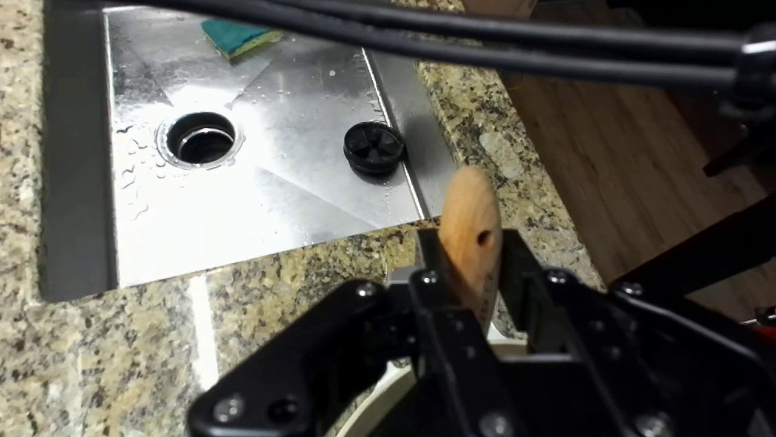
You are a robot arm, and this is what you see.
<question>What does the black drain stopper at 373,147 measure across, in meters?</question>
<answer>About 0.082 meters.</answer>
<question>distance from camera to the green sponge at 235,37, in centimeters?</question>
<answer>Depth: 67.7 centimeters.</answer>
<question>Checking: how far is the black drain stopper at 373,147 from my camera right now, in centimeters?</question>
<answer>Depth: 62.2 centimeters.</answer>
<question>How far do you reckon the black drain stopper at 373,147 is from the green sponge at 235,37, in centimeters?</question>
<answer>roughly 28.2 centimeters</answer>
